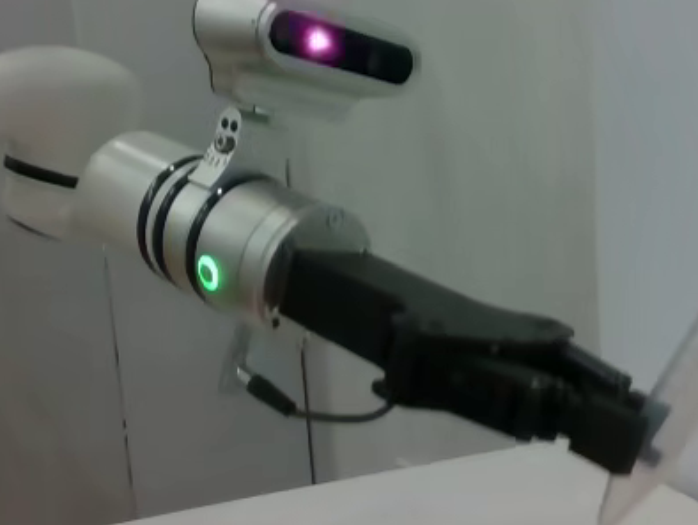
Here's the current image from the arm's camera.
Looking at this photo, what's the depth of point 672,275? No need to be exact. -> Point 672,275 sits about 0.8 meters away.
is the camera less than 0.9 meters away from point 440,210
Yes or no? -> No
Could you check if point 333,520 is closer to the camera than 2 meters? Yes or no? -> Yes
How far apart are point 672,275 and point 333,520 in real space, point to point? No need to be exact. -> The distance is about 0.3 meters.
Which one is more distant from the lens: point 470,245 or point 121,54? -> Point 121,54 is further away.
